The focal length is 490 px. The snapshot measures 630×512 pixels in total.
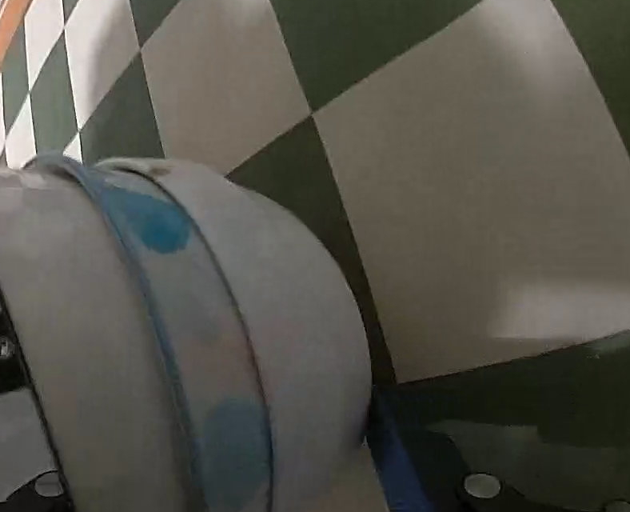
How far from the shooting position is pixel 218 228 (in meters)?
0.092

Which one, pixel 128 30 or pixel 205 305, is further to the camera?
pixel 128 30

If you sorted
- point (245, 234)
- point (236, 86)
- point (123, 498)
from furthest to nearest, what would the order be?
1. point (236, 86)
2. point (245, 234)
3. point (123, 498)

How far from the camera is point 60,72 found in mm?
266

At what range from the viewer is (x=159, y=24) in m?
0.192

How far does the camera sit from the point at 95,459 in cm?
6.0

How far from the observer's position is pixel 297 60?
0.148 meters

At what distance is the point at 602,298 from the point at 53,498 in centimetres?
11.9

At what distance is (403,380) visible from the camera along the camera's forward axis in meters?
0.137

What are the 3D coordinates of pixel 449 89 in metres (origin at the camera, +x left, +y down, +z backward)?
(-0.035, -0.042, -0.118)

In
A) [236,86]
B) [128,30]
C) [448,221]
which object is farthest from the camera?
[128,30]

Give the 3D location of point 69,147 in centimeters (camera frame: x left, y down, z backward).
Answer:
(14.2, -6.4, -25.9)

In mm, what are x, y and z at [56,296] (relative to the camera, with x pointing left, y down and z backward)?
(36, 6, -63)

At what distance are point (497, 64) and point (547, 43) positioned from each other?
1.4 centimetres

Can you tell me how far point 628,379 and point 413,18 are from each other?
0.105 m

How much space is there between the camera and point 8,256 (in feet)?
0.196

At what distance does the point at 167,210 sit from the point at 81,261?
0.073ft

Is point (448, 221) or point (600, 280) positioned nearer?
point (600, 280)

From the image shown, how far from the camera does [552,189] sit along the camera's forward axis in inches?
4.14

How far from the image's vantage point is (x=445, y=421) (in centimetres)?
12.9

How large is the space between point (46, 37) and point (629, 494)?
385 mm

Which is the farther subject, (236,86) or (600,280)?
(236,86)
